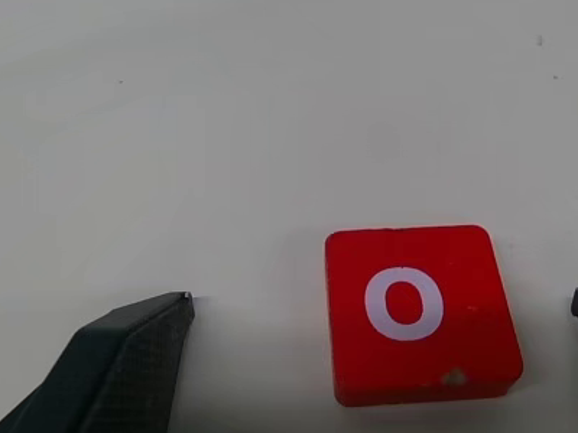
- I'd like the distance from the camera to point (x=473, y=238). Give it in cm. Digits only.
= 11.0
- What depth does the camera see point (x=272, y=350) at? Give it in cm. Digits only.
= 11.2
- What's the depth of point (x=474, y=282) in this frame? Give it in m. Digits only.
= 0.105
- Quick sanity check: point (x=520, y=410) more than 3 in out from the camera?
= Yes
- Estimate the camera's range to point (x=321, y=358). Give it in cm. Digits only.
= 11.1
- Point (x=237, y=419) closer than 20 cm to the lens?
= Yes
